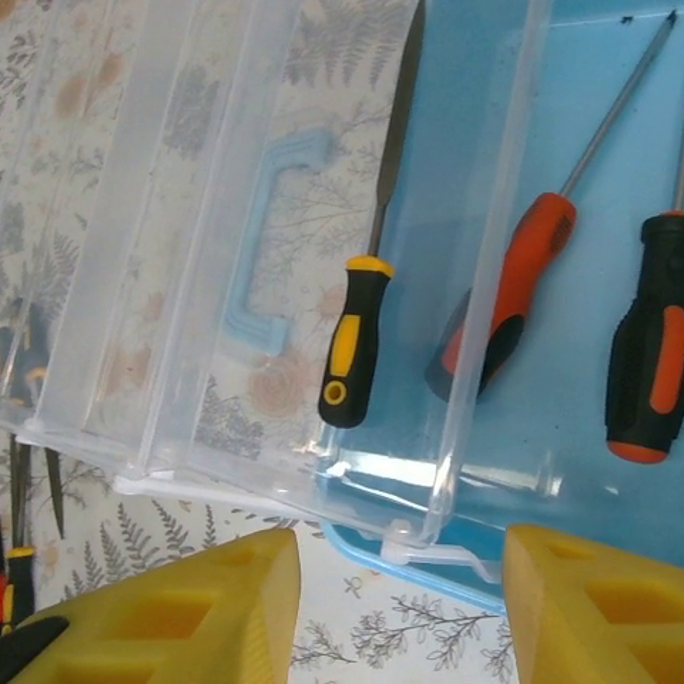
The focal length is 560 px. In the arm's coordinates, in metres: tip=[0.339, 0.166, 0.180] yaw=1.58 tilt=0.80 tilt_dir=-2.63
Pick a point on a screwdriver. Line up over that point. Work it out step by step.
Screwdriver: pixel (654, 345)
Going straight down, the gripper lands at: (568, 505)
Offset right in the image ≈ 0.042 m
Offset up in the image ≈ 0.059 m
Image right, in the arm's axes = (cos(yaw), sin(yaw)) = (cos(1.58), sin(1.58)) = (-0.009, 1.000)
Image up, in the arm's axes = (-sin(yaw), cos(yaw)) = (-1.000, -0.009)
Move = offset right · image right + offset up · image up = 0.042 · (-0.009, 1.000) + 0.059 · (-1.000, -0.009) = (-0.059, 0.041) m
New position = tip + move = (0.339, 0.166) + (-0.059, 0.041) = (0.280, 0.207) m
Distance to move = √((-0.059)² + 0.041²) = 0.072 m
Lined up before moving (within 0.02 m)? 0.072 ≥ 0.02, so no
